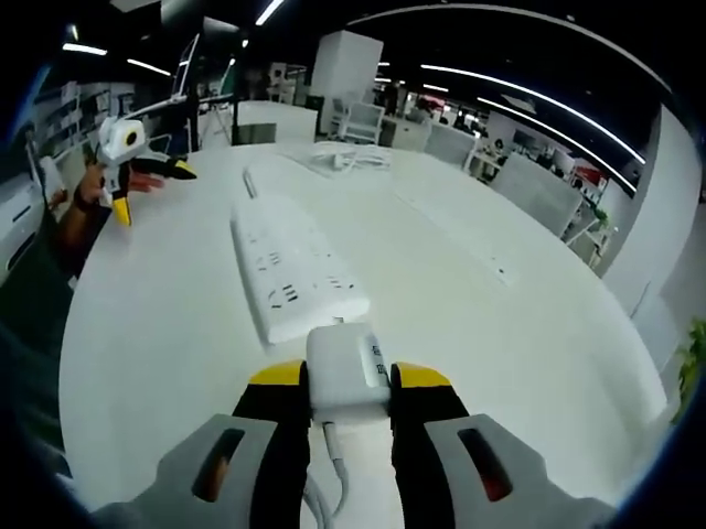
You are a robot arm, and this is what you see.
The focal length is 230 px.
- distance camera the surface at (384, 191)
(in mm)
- 478 mm.
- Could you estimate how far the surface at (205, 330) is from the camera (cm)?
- 16.5 cm.
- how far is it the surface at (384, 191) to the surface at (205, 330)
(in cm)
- 42.5 cm.
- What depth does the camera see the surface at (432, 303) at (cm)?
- 24.4 cm.
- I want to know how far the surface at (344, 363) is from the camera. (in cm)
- 9.3 cm.
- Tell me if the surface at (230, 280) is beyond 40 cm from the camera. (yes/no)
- No.
